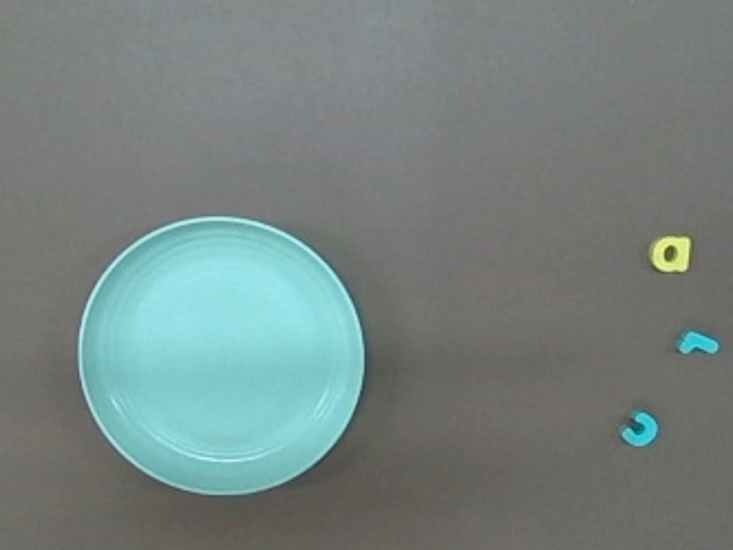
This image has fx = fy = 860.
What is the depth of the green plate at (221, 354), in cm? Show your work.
Actual size ≈ 19.9 cm
Opposite edges: (78, 356), (365, 356)
Apparent size = 365 - 78 = 287 px
Distance = focal length × actual size / apparent size = 860 × 19.9 / 287 = 59.6 cm
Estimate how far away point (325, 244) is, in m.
0.600
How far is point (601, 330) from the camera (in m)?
0.606
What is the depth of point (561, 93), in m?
0.576
